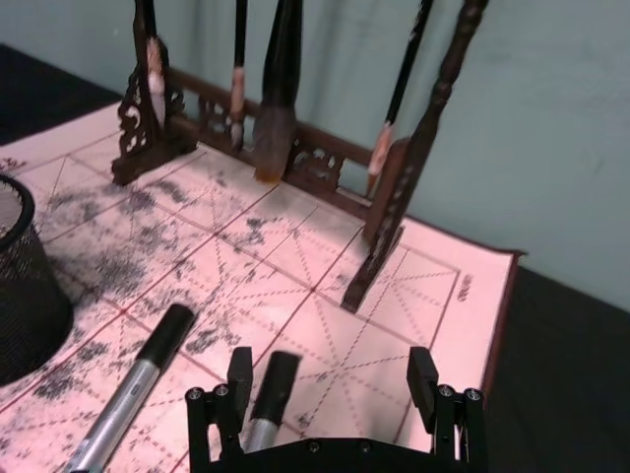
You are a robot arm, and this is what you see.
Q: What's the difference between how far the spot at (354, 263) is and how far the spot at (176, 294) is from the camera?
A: 2.0 in
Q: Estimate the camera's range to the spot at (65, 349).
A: 9.6 in
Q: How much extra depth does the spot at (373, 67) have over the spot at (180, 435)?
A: 5.3 in
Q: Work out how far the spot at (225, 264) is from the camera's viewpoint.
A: 12.3 in
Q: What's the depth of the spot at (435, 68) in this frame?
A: 12.9 in
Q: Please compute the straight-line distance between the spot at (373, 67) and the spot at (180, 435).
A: 12.8 in
